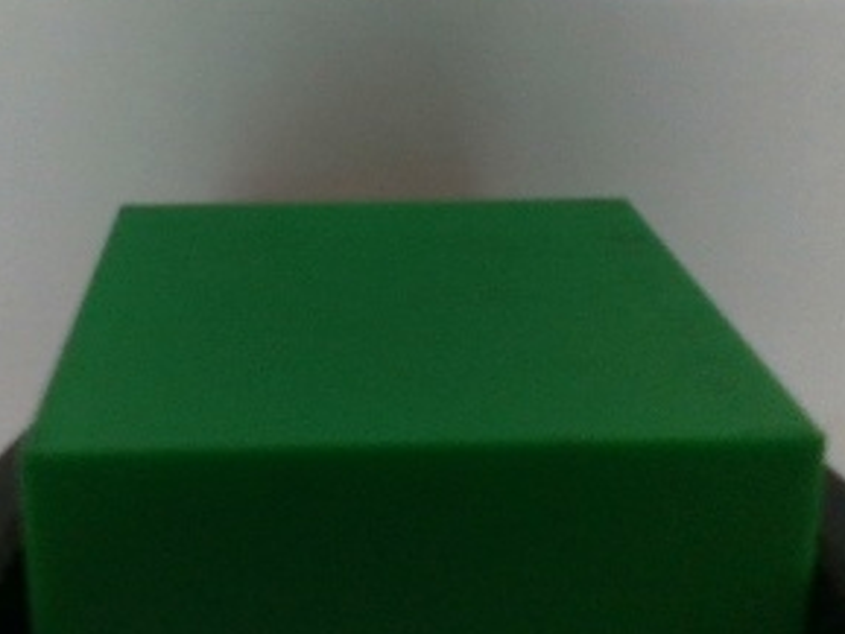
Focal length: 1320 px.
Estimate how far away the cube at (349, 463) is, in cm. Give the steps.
True size: about 5.6 cm
Opposite edges: (24, 463), (823, 463)
Size in the image = 823 - 24 = 799 px
Depth = focal length * true size / size in the image = 1320 * 5.6 / 799 = 9.3 cm
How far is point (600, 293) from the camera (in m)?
0.124
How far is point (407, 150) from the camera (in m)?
0.225
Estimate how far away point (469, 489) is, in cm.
9.3
